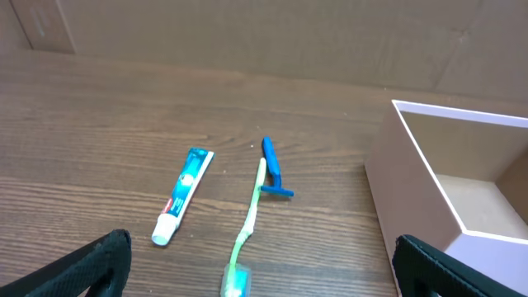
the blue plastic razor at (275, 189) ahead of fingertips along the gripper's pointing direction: 19 centimetres.
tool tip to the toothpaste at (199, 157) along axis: 23 centimetres.
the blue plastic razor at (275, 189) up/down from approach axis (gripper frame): Down 11 centimetres.
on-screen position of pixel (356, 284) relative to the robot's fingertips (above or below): Below.
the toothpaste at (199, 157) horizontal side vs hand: Left.
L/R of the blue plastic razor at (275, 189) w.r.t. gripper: Right.
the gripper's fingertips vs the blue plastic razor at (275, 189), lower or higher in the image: Lower.
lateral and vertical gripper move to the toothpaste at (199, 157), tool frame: Left 9 centimetres, down 9 centimetres.
